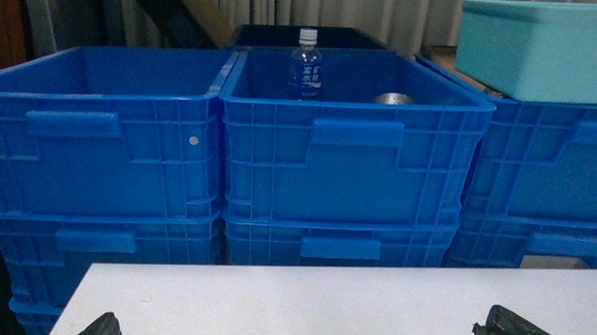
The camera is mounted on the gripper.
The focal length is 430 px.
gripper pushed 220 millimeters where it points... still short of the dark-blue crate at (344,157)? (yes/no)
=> yes
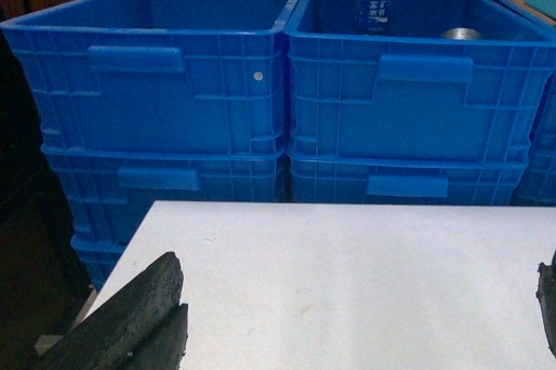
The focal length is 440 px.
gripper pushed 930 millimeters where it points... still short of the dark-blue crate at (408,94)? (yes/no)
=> no
